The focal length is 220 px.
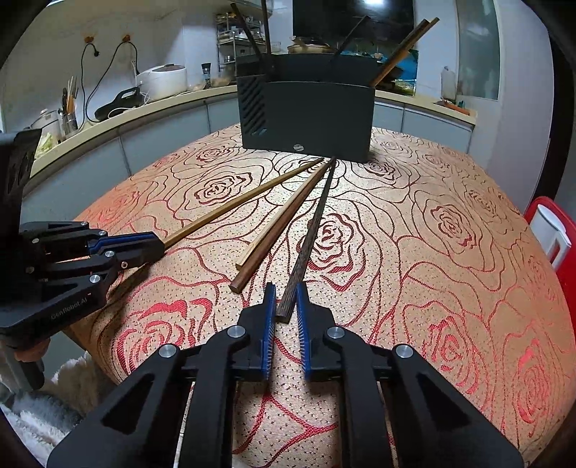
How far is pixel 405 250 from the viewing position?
6.25 inches

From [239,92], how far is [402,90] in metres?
1.468

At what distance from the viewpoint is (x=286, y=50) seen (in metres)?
1.283

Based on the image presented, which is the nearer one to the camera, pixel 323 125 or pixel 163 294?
pixel 163 294

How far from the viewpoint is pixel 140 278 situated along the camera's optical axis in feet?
0.457

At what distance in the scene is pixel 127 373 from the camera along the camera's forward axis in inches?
3.26

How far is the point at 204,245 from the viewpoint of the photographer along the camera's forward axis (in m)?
0.168

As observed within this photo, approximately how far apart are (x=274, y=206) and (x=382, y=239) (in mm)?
102

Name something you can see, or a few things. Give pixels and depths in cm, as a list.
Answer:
- dark chopstick (312,230): 17.8 cm

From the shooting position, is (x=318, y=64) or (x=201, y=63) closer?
(x=318, y=64)

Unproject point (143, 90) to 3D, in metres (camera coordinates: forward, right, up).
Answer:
(0.798, -0.758, 0.771)

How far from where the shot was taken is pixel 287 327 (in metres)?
0.115

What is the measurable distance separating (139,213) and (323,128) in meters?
0.264

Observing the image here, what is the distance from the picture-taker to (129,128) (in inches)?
20.79

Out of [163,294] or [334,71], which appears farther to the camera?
[334,71]

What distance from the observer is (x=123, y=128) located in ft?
1.663

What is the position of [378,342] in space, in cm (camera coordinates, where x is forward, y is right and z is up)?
(10.4, 5.1, -5.8)

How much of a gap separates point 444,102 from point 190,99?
4.026 ft
